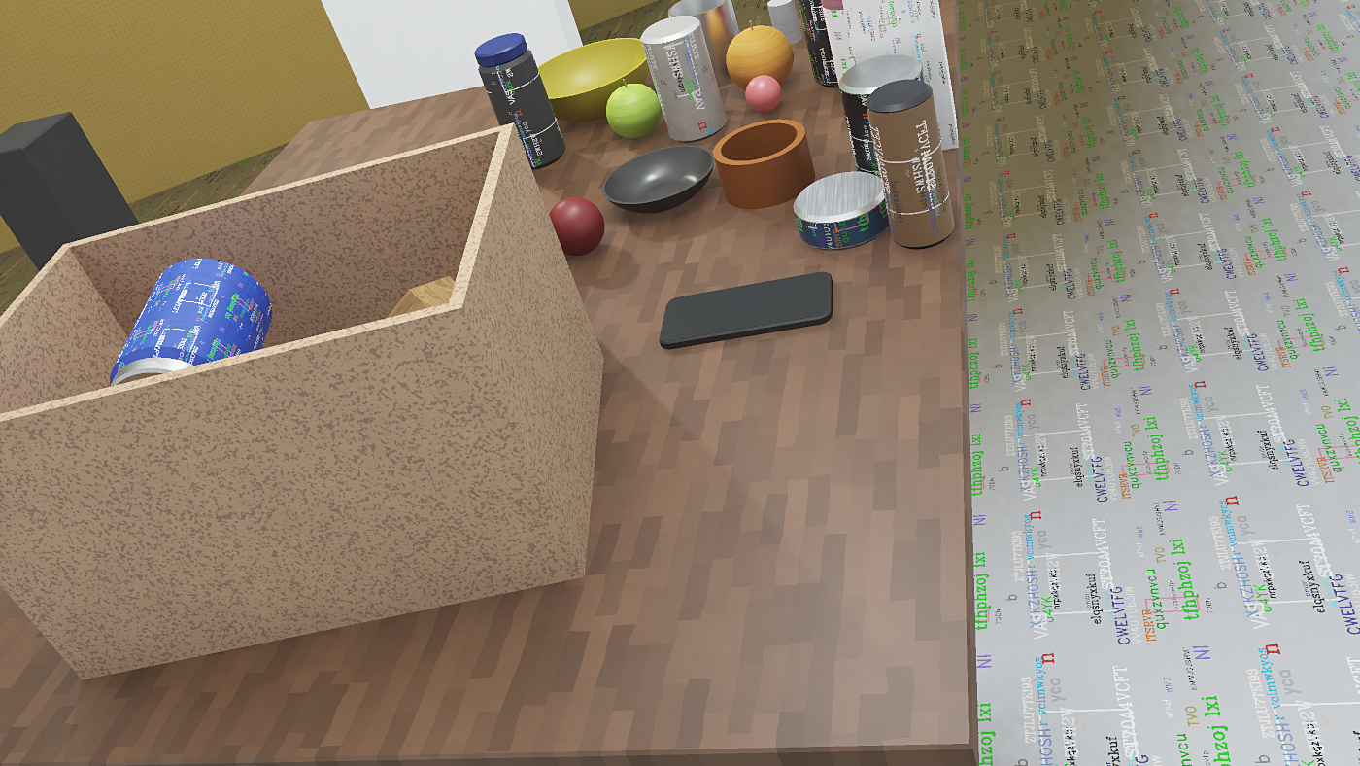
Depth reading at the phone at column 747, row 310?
985 mm.
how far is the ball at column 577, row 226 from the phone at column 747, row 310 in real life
227 mm.
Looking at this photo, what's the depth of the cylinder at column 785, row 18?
1442 mm.
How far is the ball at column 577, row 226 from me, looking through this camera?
1126 mm.
